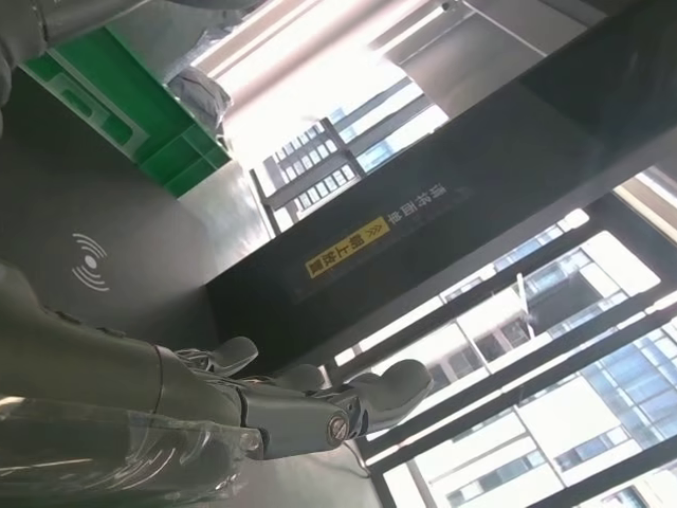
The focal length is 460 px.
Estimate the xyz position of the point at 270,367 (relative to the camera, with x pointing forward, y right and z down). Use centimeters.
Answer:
(41.4, -6.3, 10.4)

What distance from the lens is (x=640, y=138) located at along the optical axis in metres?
0.382

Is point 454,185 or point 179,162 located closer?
point 454,185

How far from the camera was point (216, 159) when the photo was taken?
0.627 meters

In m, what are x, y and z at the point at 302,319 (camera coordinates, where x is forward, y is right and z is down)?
(0.427, -0.035, 0.061)

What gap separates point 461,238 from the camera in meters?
0.406

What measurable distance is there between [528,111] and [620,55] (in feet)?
0.285

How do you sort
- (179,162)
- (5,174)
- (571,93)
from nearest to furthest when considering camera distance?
(5,174), (571,93), (179,162)

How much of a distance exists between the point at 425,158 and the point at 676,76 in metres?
0.208

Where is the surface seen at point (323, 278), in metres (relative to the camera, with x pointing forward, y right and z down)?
(0.442, -0.016, 0.024)

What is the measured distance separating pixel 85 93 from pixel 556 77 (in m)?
0.509

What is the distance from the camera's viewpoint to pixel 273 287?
1.506 ft

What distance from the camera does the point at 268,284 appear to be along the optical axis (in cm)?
46.3

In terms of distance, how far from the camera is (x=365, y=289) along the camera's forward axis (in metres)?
0.418

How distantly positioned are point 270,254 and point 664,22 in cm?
41.5

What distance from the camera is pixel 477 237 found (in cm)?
40.0

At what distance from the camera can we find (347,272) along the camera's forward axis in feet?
1.425

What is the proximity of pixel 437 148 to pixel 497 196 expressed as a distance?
0.284 feet

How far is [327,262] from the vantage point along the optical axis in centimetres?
44.9

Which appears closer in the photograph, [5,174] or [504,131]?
[5,174]

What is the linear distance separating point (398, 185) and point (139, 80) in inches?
13.06

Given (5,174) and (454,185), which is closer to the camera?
(5,174)

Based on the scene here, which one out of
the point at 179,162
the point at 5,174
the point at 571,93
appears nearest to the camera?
the point at 5,174
